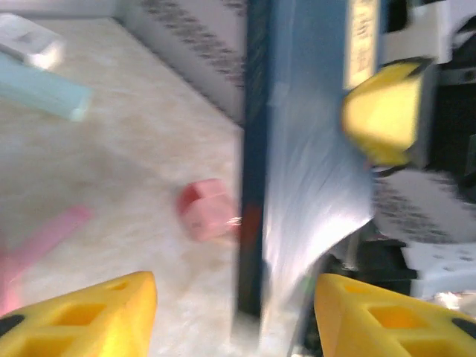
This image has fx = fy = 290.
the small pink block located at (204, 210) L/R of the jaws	left
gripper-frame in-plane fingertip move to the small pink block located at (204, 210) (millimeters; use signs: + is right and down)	(-42, 141)
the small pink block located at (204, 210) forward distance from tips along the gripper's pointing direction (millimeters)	274
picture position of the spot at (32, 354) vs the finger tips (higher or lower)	lower
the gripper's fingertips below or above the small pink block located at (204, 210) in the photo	below
